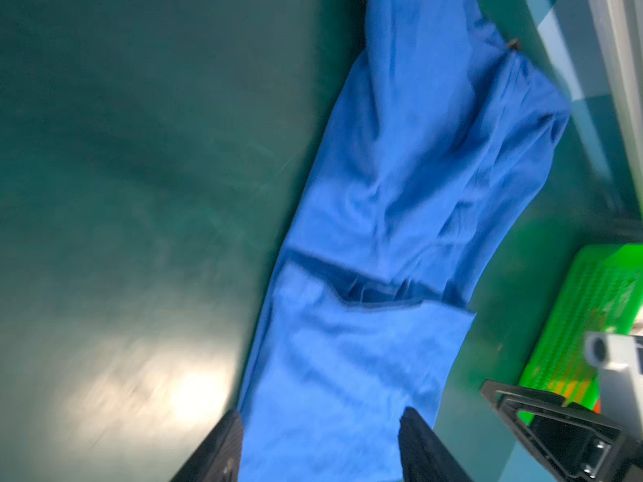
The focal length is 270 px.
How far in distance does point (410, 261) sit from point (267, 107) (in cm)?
14.6

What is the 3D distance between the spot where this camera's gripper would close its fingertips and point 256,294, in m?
0.098

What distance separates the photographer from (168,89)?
0.424 feet

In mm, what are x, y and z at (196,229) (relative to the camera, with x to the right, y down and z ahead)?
(-69, -6, 150)

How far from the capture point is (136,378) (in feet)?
0.499

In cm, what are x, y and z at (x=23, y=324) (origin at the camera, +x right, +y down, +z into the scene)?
(-13.5, 3.5, 12.2)

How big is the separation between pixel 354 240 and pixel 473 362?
30.8 cm

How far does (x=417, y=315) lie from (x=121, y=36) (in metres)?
0.243

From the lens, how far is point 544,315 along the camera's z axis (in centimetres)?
46.9

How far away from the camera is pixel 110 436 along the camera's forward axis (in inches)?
5.99

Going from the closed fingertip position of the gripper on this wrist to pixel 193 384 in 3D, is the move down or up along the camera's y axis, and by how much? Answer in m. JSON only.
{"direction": "down", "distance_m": 0.033}

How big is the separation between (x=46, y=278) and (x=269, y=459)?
17.7cm

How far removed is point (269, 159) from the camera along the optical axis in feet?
0.529

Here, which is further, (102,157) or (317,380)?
(317,380)

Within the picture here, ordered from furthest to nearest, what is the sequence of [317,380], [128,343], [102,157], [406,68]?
[317,380], [406,68], [128,343], [102,157]

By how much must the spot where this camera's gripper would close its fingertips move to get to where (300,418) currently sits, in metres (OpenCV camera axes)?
(-0.016, 0.073, 0.109)

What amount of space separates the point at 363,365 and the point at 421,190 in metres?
0.138

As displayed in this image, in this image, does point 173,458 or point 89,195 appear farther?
point 173,458

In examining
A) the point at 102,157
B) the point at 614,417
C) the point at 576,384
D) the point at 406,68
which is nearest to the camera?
the point at 102,157

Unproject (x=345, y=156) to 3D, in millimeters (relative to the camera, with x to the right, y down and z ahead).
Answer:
(16, -50, 172)

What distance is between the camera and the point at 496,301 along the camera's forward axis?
0.363m

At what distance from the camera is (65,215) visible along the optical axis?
0.121 metres

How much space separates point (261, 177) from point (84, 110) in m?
0.081

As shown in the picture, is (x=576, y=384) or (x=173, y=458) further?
(x=576, y=384)

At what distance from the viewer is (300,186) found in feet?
0.574

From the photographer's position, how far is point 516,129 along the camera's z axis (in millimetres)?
244

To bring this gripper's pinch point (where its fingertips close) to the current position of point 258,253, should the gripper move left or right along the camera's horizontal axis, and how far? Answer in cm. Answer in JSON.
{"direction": "left", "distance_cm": 4.0}
